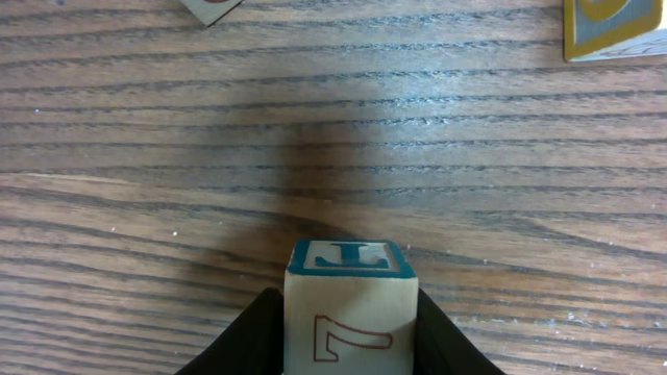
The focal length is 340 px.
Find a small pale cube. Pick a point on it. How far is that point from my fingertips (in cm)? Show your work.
Where the fingertips would meet: pixel (331, 307), depth ≈ 9.5 cm
Small pale cube: pixel (350, 279), depth ≈ 7.5 cm
Forward = object depth - fingertip depth = 7.5 - 9.5 = -2.0 cm
Right of the fingertips ≈ 0.5 cm
Down from the fingertips ≈ -1.3 cm
Total distance = √(forward² + right² + down²) = √((-2.0)² + 0.5² + (-1.3)²) = 2.4 cm
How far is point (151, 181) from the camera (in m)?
0.101
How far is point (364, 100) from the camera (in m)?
0.099
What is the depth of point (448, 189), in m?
0.102
